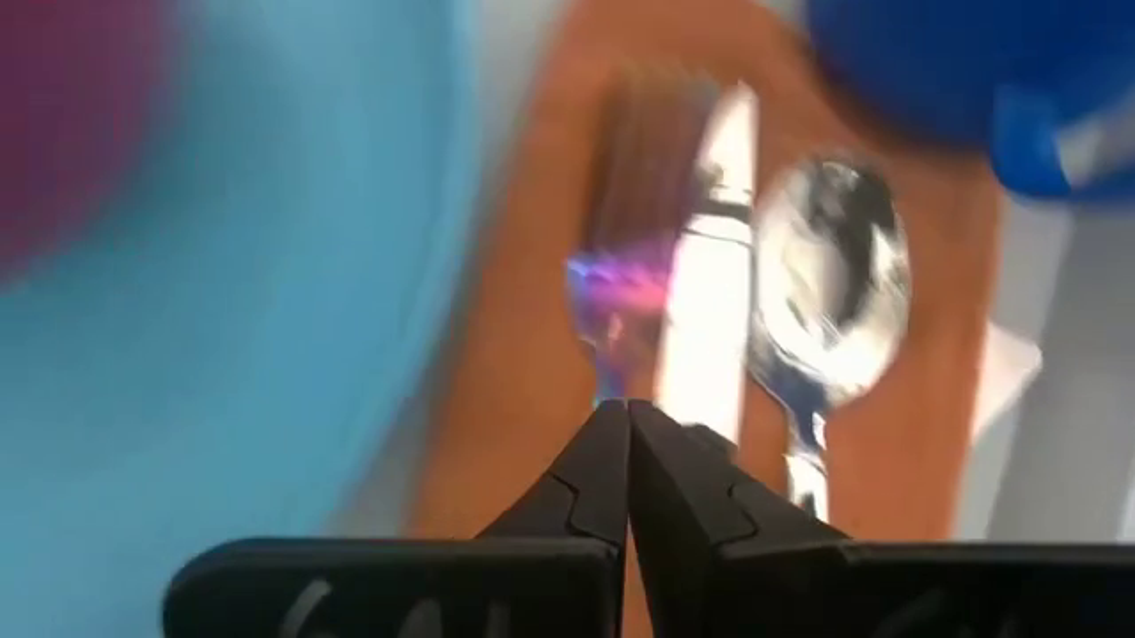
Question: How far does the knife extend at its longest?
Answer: 8.2 cm

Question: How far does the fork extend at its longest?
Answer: 7.7 cm

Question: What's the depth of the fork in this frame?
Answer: 14.0 cm

